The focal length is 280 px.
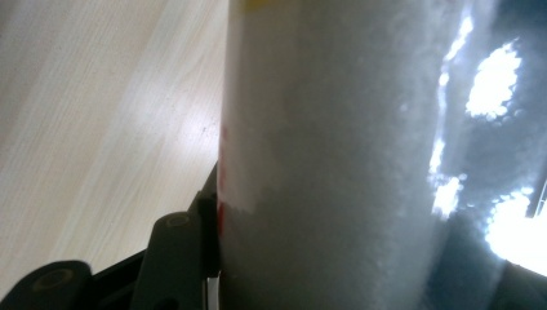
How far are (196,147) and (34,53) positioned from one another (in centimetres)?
19.4

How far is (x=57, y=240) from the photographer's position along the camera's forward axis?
184 mm

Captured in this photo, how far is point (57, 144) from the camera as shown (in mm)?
160

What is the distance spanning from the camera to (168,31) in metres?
0.210

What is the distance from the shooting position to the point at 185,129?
0.930 ft

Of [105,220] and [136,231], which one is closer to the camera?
[105,220]

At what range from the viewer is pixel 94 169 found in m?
0.192

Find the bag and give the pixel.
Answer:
(336, 160)

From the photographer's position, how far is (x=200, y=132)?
1.040 ft

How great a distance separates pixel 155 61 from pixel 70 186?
0.104m

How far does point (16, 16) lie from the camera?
0.121 meters

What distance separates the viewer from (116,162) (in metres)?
0.210

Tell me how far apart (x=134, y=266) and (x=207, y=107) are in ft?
0.841

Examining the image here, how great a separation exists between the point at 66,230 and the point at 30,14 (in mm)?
133

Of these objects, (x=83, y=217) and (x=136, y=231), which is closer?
(x=83, y=217)

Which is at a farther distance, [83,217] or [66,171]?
[83,217]

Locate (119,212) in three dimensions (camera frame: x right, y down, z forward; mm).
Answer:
(-128, 48, 233)

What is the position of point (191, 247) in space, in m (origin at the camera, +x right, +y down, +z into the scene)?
(-0.019, 0.021, 0.065)
